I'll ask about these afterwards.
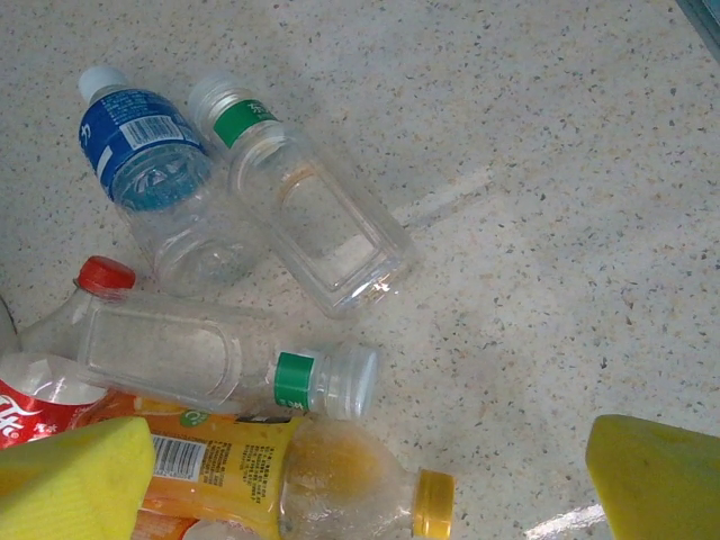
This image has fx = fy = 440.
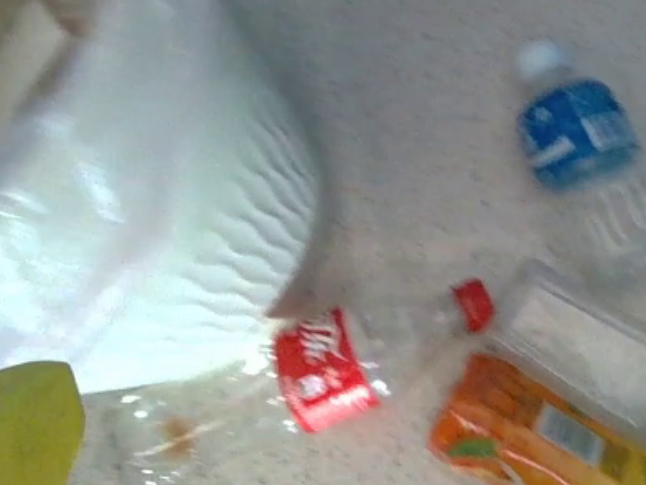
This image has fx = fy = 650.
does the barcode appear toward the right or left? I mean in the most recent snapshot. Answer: Right
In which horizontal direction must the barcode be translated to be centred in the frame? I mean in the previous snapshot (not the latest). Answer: Right
